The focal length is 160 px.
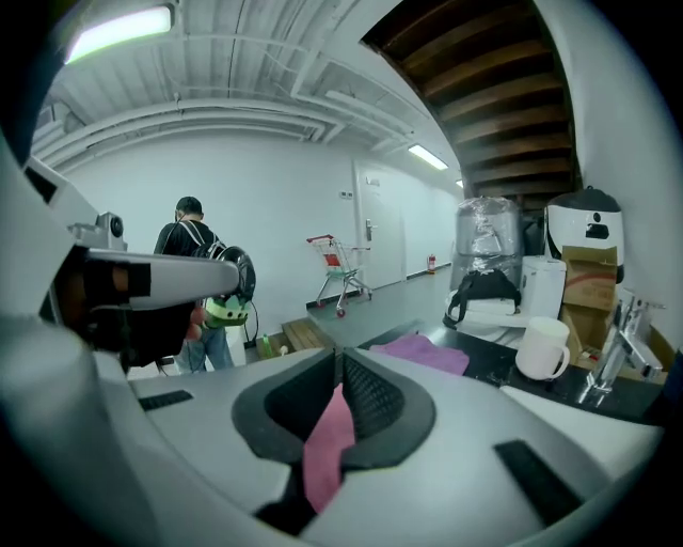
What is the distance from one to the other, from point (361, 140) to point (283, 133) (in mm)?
1203

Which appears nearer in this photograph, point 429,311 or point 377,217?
point 429,311

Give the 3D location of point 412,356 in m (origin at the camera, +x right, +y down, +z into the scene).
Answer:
(0.139, 0.166, 0.272)

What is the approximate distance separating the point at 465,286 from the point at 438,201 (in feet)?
11.968

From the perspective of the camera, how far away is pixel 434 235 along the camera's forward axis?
342.0 centimetres

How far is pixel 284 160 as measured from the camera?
65.18 inches

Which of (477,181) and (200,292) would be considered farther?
(477,181)

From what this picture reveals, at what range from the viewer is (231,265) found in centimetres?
10.6

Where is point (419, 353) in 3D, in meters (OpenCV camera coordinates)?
(0.158, 0.164, 0.279)

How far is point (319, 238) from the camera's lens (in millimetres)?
1735

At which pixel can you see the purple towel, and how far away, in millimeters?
(423, 350), 283 millimeters

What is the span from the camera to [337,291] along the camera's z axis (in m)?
2.192

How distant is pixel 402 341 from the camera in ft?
1.055

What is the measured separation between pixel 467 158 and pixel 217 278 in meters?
2.207

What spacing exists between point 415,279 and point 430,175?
253.7cm

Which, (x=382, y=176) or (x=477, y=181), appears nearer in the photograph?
(x=477, y=181)

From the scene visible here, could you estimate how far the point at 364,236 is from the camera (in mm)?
2363

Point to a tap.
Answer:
(614, 358)

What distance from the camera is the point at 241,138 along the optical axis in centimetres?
135.3
